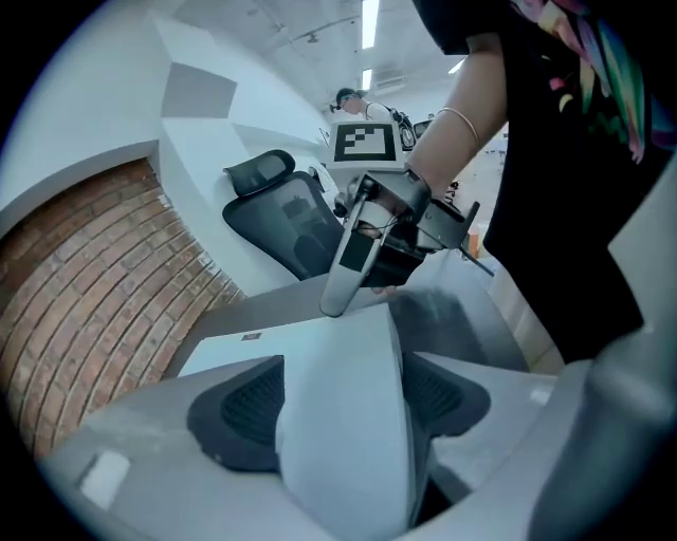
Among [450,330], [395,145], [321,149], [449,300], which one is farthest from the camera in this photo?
[321,149]

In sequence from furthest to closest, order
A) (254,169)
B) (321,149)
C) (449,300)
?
(321,149) → (254,169) → (449,300)

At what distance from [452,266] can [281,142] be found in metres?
1.781

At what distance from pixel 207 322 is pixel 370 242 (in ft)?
1.850

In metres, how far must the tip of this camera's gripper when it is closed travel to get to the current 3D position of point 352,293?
0.045

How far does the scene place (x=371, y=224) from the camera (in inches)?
5.04

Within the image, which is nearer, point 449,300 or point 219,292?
point 449,300

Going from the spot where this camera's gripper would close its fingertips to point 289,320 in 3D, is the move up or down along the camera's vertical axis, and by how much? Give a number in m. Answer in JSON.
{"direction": "down", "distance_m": 0.028}

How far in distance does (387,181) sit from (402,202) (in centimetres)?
2.1

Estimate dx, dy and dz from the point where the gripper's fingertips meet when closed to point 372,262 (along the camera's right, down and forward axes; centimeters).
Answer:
(1.6, -6.3, 1.9)

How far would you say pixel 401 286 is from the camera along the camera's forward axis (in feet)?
0.733

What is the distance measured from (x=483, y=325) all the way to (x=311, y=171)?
227.6 centimetres

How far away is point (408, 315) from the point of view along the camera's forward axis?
183 mm

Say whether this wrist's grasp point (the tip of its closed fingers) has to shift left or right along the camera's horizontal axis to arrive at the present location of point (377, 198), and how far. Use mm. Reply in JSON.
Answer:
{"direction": "right", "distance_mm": 22}

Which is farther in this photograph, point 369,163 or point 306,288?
point 306,288

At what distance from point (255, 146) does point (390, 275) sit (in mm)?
1493

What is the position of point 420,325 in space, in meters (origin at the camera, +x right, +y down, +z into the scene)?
(0.087, 0.059, 0.166)

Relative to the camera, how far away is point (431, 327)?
6.26 inches

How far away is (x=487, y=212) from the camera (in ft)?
5.327

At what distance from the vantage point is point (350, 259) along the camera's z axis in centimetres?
12.8

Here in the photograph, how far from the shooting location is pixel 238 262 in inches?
22.92

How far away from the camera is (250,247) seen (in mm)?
549

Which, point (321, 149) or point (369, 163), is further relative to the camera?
point (321, 149)

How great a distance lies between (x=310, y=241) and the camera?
70.7 cm

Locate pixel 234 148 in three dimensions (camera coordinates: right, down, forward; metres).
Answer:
(-0.520, -0.602, 0.553)

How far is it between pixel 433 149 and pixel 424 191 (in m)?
0.065

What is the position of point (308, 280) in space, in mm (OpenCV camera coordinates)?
(-76, 14, 339)
